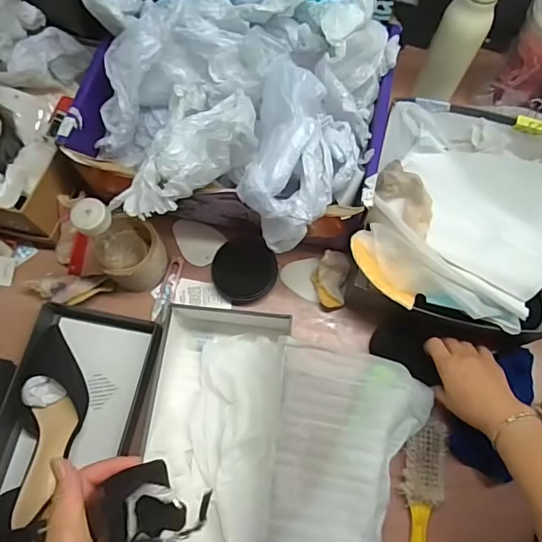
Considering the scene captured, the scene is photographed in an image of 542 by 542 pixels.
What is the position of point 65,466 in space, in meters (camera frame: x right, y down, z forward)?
(-0.152, 0.145, 0.336)

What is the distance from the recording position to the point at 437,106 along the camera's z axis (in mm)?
646

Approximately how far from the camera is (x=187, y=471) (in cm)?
55.8

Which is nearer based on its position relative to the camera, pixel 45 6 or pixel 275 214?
pixel 275 214

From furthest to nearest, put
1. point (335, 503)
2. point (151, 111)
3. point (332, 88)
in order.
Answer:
point (151, 111)
point (332, 88)
point (335, 503)

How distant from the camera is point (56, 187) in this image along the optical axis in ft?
2.069

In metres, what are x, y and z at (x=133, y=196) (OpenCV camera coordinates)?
(-0.156, -0.084, 0.514)

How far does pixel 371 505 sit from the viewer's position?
470 millimetres

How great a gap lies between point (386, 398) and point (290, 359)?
0.392 ft

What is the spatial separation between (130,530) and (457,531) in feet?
1.261

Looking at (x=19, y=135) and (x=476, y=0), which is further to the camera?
(x=19, y=135)

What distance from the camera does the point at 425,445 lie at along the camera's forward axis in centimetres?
55.8

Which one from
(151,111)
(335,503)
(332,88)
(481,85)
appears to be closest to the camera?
(335,503)

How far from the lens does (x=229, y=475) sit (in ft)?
1.803

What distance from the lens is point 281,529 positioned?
1.555 ft

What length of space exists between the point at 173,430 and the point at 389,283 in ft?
1.076

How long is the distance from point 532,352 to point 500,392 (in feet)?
0.529

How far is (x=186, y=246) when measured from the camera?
69.6 centimetres

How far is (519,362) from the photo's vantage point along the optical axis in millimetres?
610

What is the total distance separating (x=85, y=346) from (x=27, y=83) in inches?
15.78

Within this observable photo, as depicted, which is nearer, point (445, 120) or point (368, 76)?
point (368, 76)

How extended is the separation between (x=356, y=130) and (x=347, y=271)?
7.73 inches

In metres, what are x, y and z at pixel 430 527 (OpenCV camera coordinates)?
(0.194, 0.311, 0.541)
